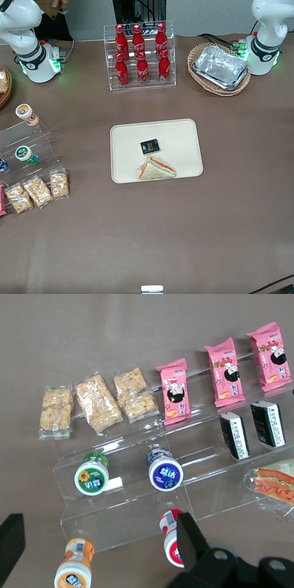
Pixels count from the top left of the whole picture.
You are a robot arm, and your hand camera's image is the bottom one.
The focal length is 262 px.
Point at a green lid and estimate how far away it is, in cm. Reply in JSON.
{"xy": [92, 479], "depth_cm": 42.8}
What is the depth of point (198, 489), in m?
0.587
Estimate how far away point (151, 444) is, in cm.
58.9
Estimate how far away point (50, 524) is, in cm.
62.2
